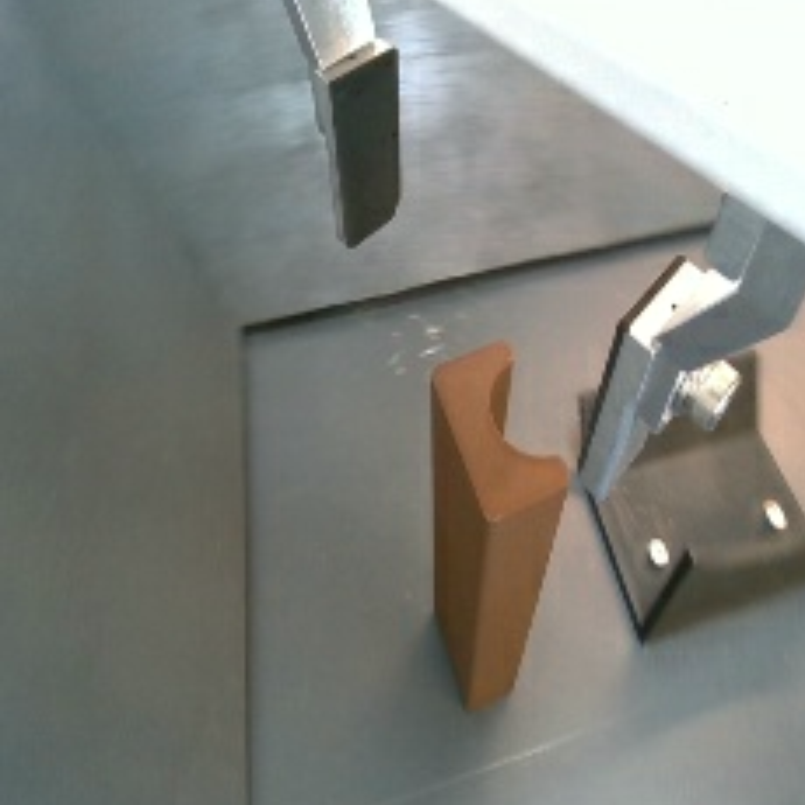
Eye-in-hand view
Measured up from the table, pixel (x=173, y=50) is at 108 mm.
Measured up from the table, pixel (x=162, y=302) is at 51 mm.
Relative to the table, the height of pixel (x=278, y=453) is 0 mm.
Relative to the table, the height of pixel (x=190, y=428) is 35 mm.
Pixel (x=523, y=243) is 19 mm above the table.
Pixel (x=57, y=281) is 93 mm above the table.
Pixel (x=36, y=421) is 91 mm above the table.
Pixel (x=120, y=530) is 60 mm above the table.
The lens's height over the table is 290 mm.
